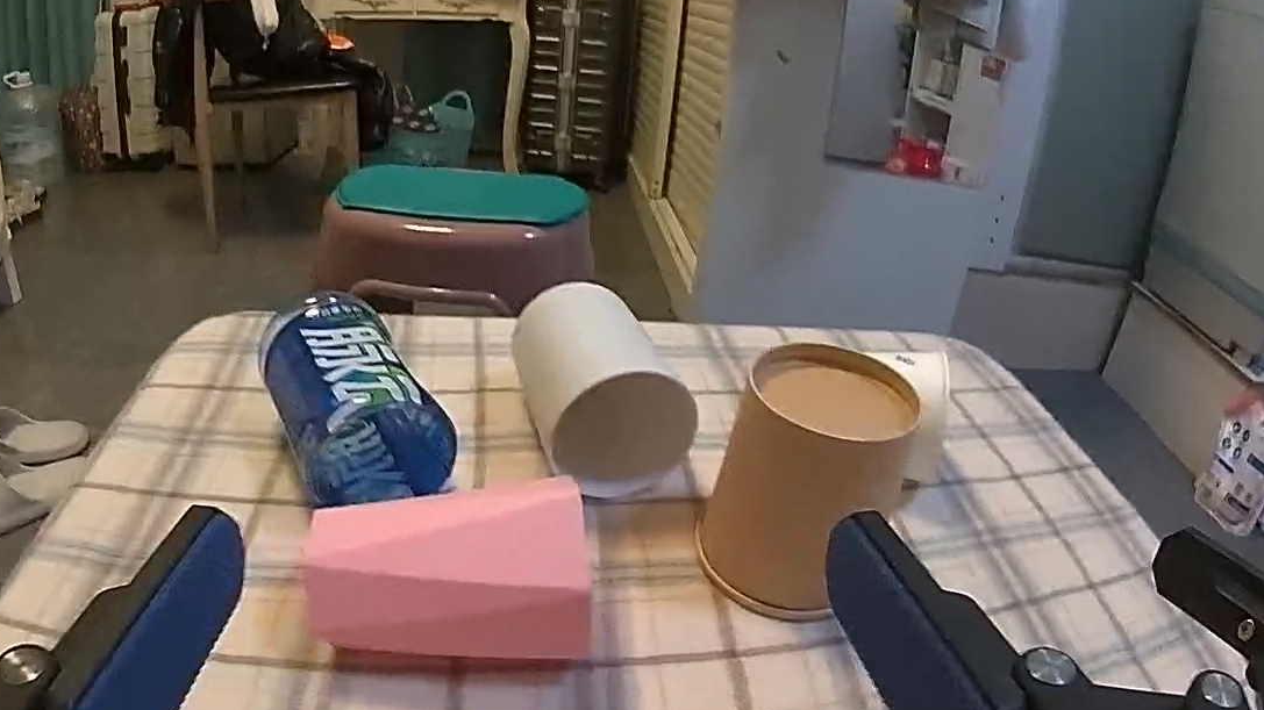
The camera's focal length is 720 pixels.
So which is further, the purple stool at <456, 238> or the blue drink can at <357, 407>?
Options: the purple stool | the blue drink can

the purple stool

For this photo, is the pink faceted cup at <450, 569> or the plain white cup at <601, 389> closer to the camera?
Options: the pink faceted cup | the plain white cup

the pink faceted cup

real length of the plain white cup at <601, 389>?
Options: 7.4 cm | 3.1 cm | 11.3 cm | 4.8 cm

11.3 cm

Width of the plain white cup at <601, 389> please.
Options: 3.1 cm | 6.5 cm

6.5 cm

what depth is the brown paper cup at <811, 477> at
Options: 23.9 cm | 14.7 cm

23.9 cm

